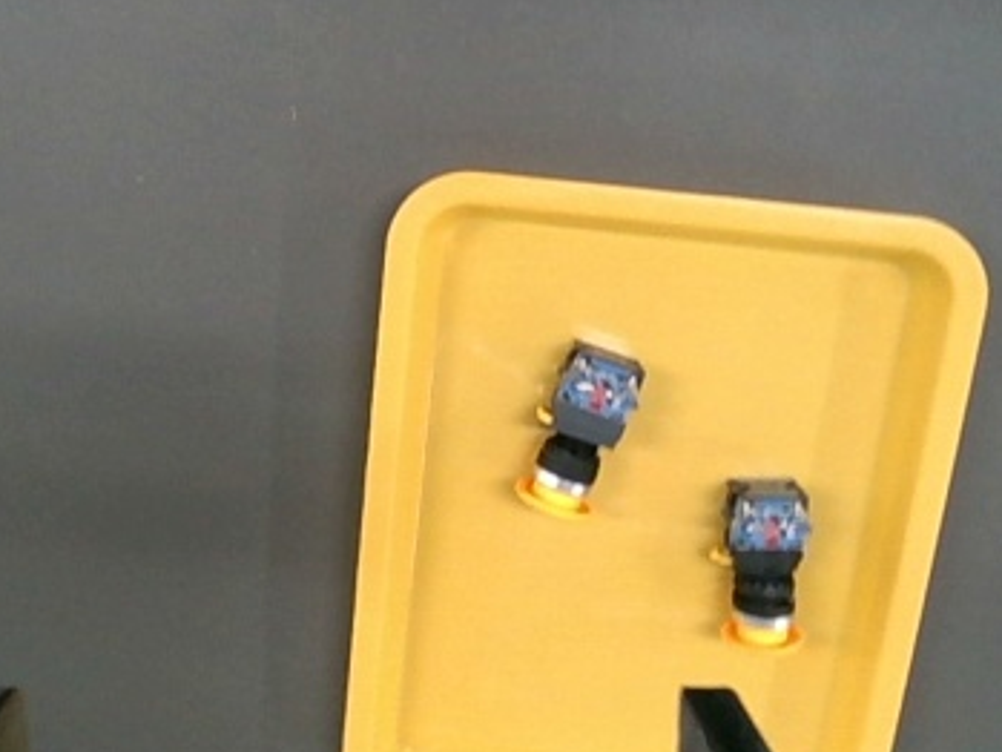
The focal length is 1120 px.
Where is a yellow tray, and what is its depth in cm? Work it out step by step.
Location: (526, 647)
Edges: (364, 494), (933, 553)
Size in pixels = √((933 − 364)² + (553 − 494)²) = 572 px
Physical size ≈ 26.7 cm
Distance = focal length × physical size / size in pixels = 1120 × 26.7 / 572 = 52.3 cm
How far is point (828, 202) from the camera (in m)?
0.51
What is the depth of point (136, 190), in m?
0.54
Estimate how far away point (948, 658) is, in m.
0.55
